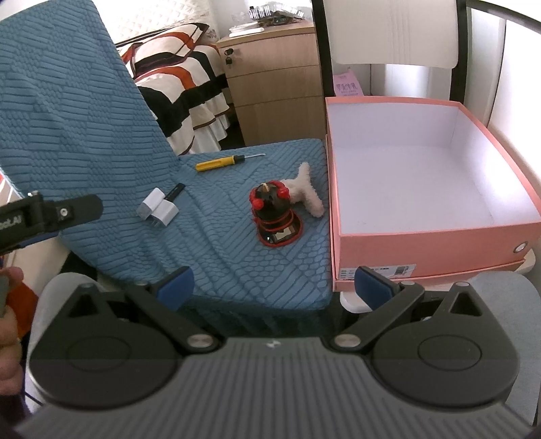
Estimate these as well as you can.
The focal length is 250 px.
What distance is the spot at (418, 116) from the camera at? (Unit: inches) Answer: 17.1 in
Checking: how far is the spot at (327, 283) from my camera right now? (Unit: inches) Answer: 12.6 in
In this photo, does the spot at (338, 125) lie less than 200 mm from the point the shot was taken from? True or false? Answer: false
